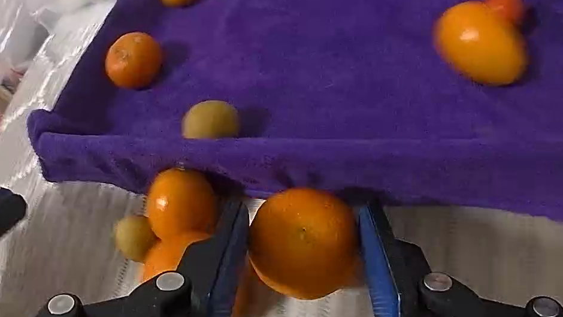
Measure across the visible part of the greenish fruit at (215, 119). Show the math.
Real size ≈ 2.8 cm
Edge pixels: (182, 119), (239, 119)
Size in pixels = 239 - 182 = 57 px
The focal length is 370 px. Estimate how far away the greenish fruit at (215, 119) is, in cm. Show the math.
Distance from the camera = focal length × real size / size in pixels = 370 × 2.8 / 57 = 18.2 cm
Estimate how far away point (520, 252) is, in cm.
11.4
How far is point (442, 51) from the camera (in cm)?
15.5
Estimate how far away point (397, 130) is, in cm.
15.4
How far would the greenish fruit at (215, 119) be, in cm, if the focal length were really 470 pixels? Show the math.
Distance from the camera = focal length × real size / size in pixels = 470 × 2.8 / 57 = 23.1 cm
